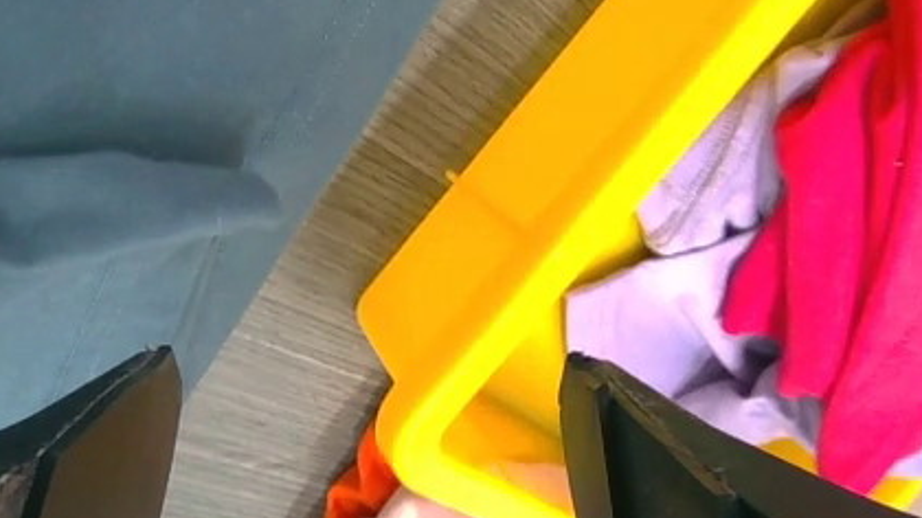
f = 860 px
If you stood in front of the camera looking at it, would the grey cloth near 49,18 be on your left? No.
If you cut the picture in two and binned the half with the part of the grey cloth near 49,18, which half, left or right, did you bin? Left.
